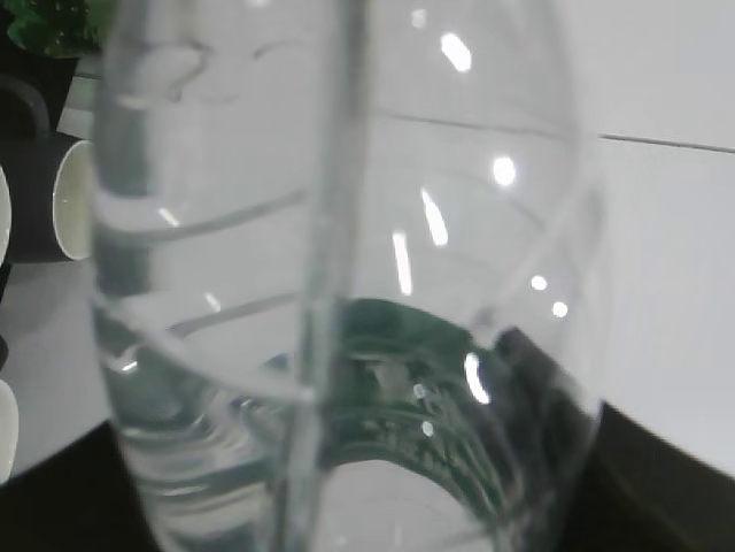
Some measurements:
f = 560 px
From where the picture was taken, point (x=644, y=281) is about 15.7 inches away.
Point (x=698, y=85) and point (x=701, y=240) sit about 4.3 inches from each other.
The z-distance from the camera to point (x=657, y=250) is 15.7 inches.
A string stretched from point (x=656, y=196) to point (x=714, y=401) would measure 5.7 inches.
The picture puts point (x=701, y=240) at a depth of 15.5 inches.
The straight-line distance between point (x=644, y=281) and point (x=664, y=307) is 0.9 inches.
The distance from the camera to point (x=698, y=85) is 15.8 inches.
